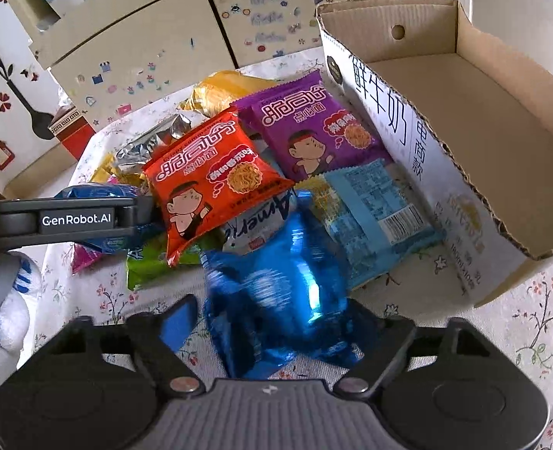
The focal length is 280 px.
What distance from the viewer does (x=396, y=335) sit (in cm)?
7.7

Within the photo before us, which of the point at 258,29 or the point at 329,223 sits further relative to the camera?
the point at 258,29

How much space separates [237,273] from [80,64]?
1.374 ft

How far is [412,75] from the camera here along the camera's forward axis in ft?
0.846

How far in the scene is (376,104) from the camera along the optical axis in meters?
0.195

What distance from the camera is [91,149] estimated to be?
14.81 inches

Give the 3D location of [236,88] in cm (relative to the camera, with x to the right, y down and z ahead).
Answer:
(-3.7, -12.9, 24.7)

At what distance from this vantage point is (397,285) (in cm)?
16.0

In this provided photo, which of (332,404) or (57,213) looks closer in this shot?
(332,404)

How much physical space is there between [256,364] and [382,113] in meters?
0.183

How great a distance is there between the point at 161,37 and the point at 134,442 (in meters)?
0.432

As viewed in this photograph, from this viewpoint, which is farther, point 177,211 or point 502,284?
point 177,211

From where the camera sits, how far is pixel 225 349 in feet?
0.384

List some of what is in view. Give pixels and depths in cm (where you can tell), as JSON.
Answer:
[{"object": "box", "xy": [508, 125]}, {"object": "pale blue packet", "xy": [374, 211], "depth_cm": 17.0}]

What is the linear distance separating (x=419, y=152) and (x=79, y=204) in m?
0.191

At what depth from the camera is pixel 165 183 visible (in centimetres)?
19.4

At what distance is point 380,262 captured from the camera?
156 mm

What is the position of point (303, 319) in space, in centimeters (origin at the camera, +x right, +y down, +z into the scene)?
(1.1, 3.8, 11.1)
